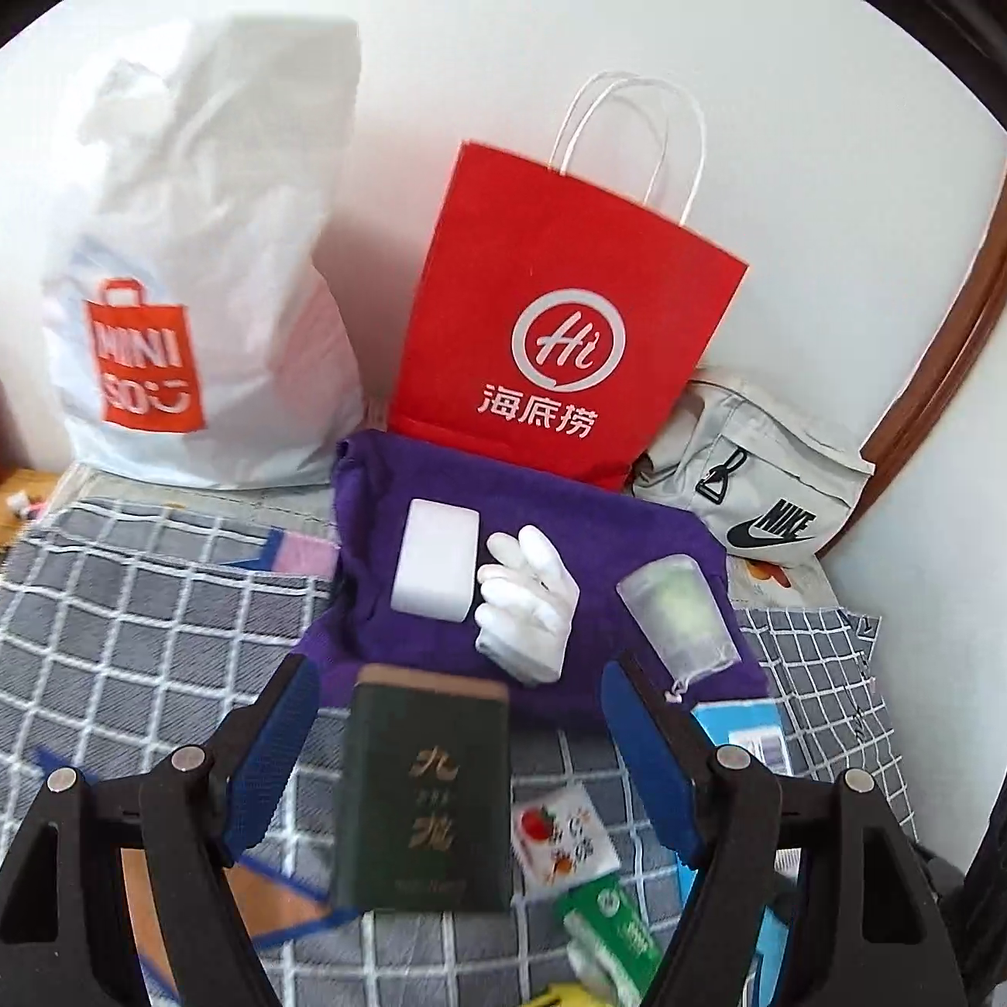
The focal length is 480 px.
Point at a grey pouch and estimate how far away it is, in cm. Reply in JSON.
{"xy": [757, 481], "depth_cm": 41.3}
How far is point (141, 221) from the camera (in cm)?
15.4
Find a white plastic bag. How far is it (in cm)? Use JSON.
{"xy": [199, 256], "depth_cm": 17.9}
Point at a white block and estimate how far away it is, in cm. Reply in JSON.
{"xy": [435, 558], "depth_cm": 31.1}
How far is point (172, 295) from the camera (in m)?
0.187
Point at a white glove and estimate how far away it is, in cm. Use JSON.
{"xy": [528, 597], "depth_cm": 29.7}
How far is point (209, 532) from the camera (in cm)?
30.7
